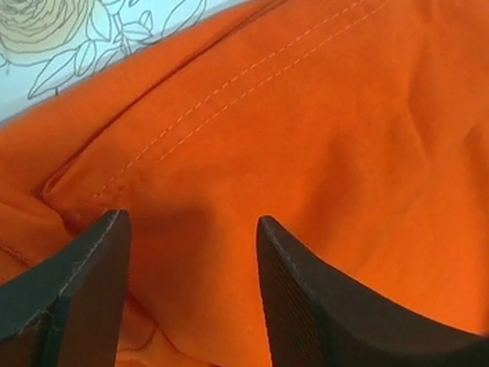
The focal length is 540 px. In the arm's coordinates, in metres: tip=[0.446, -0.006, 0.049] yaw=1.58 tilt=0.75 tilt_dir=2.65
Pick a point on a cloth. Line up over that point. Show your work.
Cloth: pixel (430, 106)
Where the gripper would land: (168, 208)
Offset right in the picture ≈ 0.103 m
Offset up in the picture ≈ 0.026 m
Picture right, in the arm's axes = (cos(yaw), sin(yaw)) = (cos(1.58), sin(1.58)) = (-0.009, 1.000)
Picture up, in the arm's axes = (-sin(yaw), cos(yaw)) = (-1.000, -0.009)
Move = offset right × picture right + offset up × picture up = 0.103 × (-0.009, 1.000) + 0.026 × (-1.000, -0.009) = (-0.027, 0.103) m
New position = tip + move = (0.446, -0.006) + (-0.027, 0.103) = (0.419, 0.097) m
Distance to move = √((-0.027)² + 0.103²) = 0.106 m
Already lined up (within 0.02 m)? 0.106 ≥ 0.02, so no
